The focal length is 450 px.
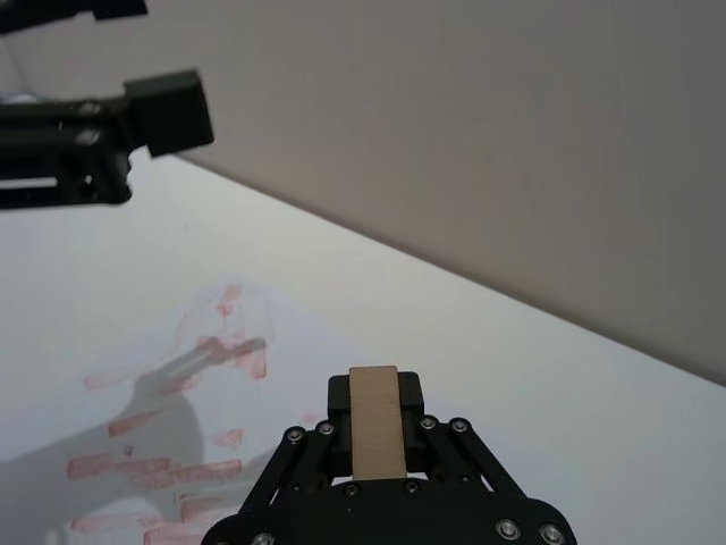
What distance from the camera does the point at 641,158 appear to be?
276 mm

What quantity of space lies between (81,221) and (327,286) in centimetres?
25.7

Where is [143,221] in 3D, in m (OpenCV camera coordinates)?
(-0.212, -0.049, 0.428)

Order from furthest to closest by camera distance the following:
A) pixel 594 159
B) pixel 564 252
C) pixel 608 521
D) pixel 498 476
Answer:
pixel 564 252 → pixel 594 159 → pixel 608 521 → pixel 498 476

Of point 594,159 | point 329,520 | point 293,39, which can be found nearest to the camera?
point 329,520

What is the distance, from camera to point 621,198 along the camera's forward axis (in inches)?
11.61

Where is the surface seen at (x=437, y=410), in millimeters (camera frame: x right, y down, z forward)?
(48, 89, 288)

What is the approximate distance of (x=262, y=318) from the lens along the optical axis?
1.128 feet

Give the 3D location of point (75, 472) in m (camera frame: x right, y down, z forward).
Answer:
(-0.173, 0.120, 0.266)

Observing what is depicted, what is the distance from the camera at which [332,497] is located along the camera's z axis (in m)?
0.110

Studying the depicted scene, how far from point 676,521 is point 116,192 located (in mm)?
305

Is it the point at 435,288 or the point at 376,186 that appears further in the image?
the point at 376,186

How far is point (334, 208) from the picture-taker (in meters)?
0.473

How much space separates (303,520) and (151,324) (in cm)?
28.0

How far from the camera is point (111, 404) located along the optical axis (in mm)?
295

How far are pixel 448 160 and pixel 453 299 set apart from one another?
0.112 meters

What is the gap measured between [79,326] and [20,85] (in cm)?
55.3

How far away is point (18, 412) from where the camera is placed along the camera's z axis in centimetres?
29.4

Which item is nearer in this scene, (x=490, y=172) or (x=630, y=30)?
(x=630, y=30)

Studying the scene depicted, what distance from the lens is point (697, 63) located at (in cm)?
23.7

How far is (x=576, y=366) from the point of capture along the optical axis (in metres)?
0.312

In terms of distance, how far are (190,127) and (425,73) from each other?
259 millimetres

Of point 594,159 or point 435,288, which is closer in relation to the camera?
point 594,159
